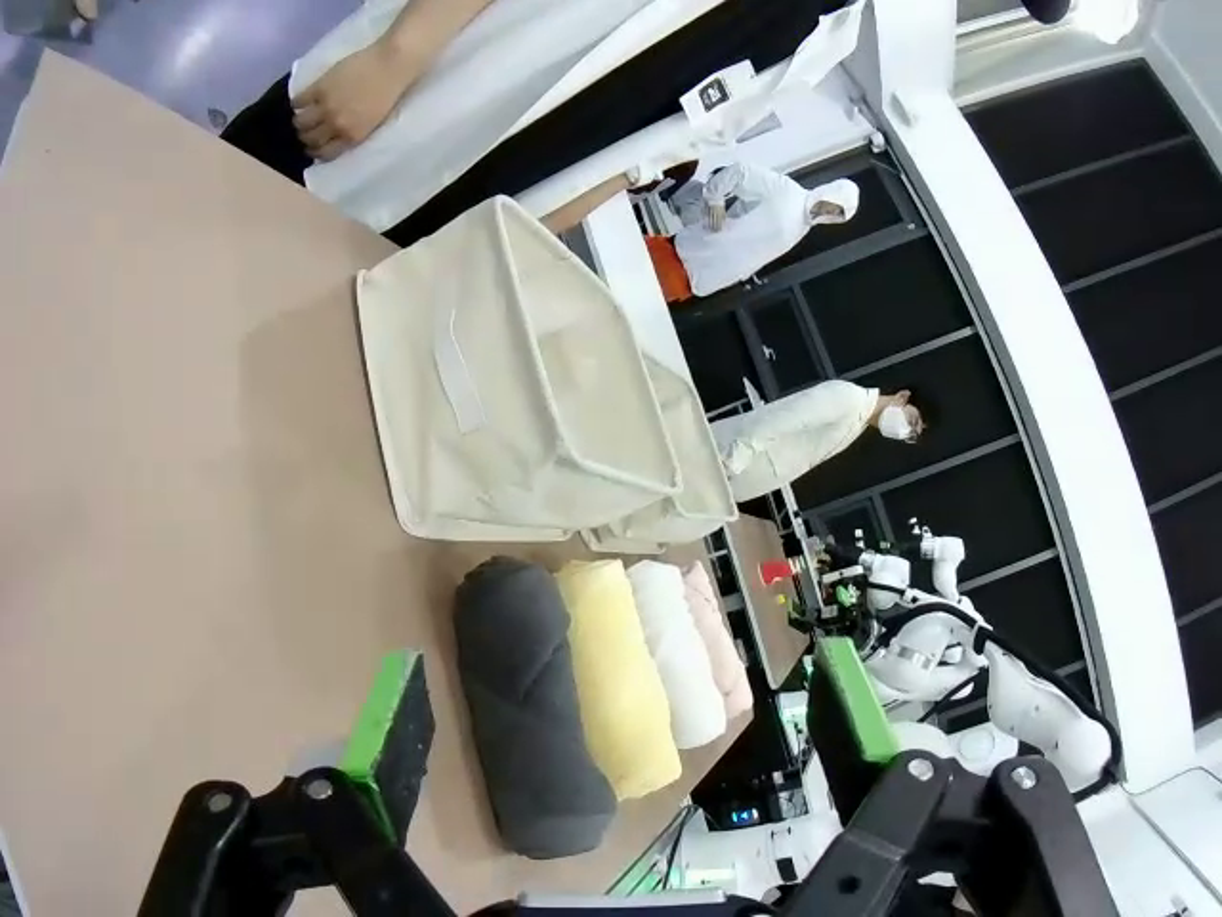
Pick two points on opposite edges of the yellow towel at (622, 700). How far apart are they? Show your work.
Actual size ≈ 21.0 cm
Endpoints: (592, 562), (643, 796)
Apparent size = √((643 - 592)² + (796 - 562)²) = 239 px
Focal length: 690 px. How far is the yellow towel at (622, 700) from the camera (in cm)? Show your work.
Depth = focal length · actual size / apparent size = 690 · 21.0 / 239 = 60.6 cm
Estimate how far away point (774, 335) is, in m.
4.24
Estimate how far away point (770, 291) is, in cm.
423.4
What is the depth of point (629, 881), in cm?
83.4
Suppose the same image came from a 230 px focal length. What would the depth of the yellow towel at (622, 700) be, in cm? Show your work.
Depth = focal length · actual size / apparent size = 230 · 21.0 / 239 = 20.2 cm
